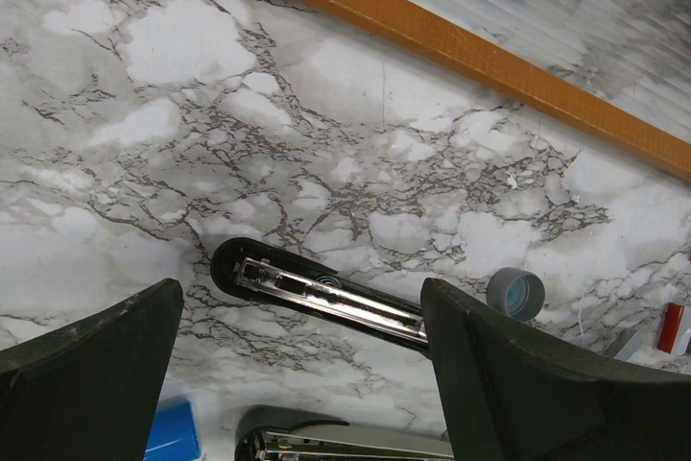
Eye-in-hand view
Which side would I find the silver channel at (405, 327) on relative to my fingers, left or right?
Right.

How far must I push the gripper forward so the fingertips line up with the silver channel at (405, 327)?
About 2.2 centimetres.

